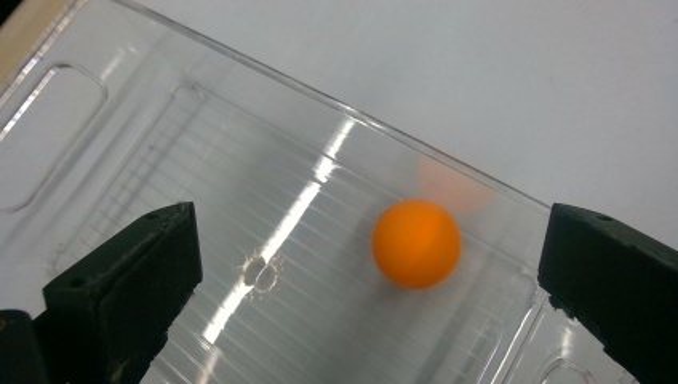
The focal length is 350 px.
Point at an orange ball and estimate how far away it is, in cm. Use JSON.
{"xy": [414, 236], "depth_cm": 14.9}
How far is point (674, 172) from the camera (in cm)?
17.5
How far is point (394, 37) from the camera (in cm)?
22.1
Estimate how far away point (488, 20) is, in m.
0.212
